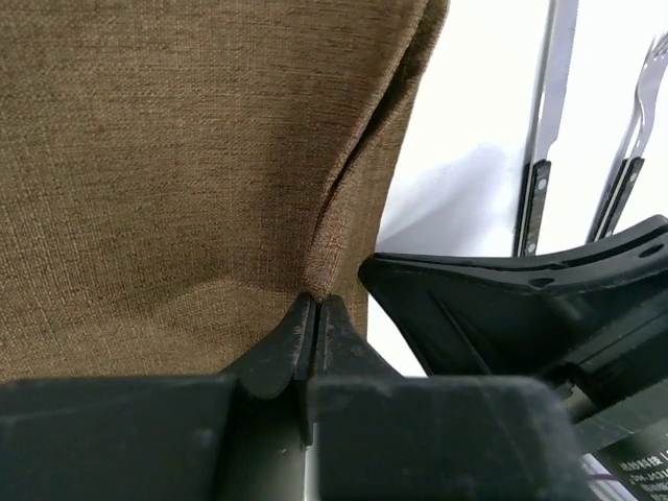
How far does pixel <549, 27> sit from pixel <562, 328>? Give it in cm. 13.2
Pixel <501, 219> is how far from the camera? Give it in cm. 23.3
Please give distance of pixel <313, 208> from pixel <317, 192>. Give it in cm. 0.7
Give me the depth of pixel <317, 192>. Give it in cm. 15.4
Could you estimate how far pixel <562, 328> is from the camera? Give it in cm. 14.1
